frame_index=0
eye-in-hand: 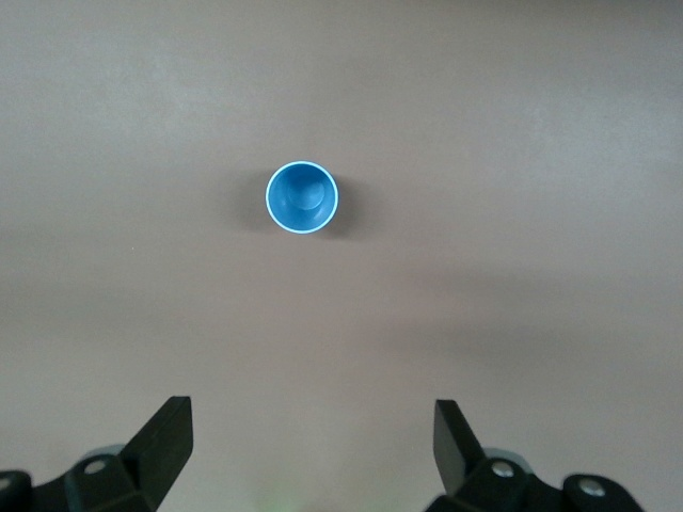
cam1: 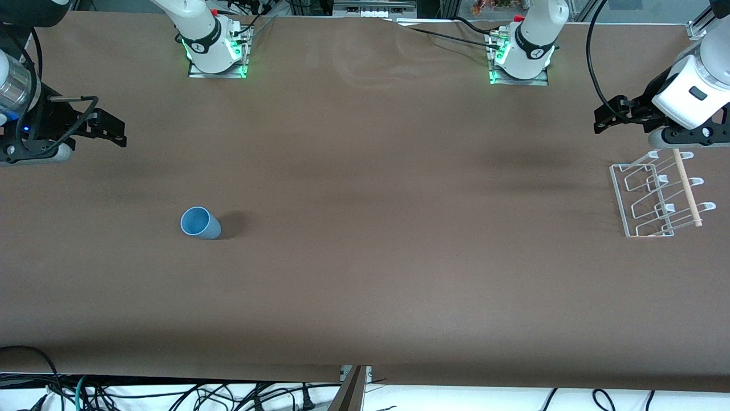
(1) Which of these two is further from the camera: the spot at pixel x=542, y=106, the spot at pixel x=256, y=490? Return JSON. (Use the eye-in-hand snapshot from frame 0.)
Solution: {"value": "spot at pixel x=256, y=490"}
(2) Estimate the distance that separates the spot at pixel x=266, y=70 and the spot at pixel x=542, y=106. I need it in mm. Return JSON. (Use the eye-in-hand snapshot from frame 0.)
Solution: {"value_mm": 355}
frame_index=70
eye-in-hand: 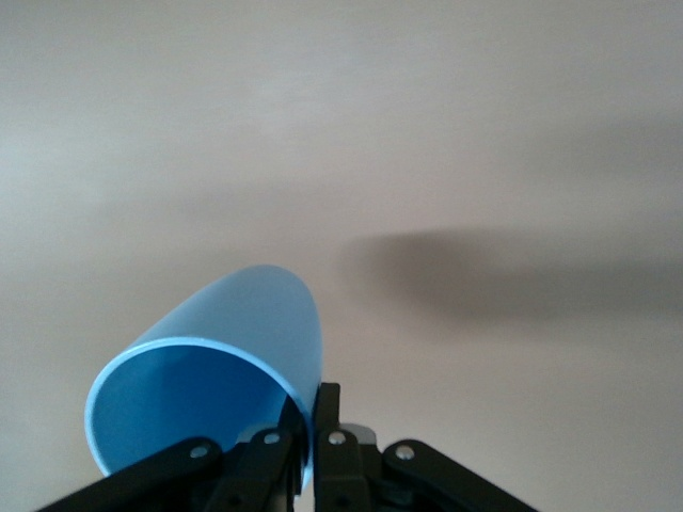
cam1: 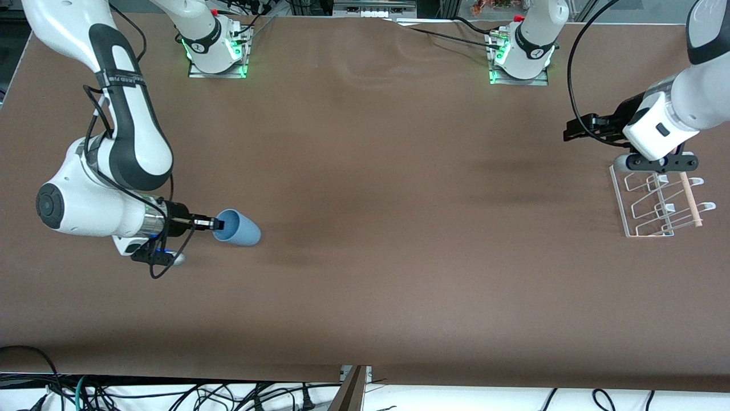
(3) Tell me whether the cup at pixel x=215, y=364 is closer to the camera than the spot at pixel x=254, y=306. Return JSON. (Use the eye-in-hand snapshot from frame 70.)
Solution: {"value": false}
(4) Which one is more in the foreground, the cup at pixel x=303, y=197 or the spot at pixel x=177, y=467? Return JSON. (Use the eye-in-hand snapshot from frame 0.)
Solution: {"value": "spot at pixel x=177, y=467"}
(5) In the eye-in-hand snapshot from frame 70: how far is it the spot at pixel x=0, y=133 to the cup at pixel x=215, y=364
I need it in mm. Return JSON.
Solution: {"value_mm": 371}
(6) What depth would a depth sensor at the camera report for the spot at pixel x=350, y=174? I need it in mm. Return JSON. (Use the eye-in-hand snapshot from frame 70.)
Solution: {"value_mm": 289}
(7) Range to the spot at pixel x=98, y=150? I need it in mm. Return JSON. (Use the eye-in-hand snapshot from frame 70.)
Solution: {"value_mm": 360}
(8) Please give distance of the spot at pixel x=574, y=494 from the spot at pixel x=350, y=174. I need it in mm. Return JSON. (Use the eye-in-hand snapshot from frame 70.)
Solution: {"value_mm": 295}
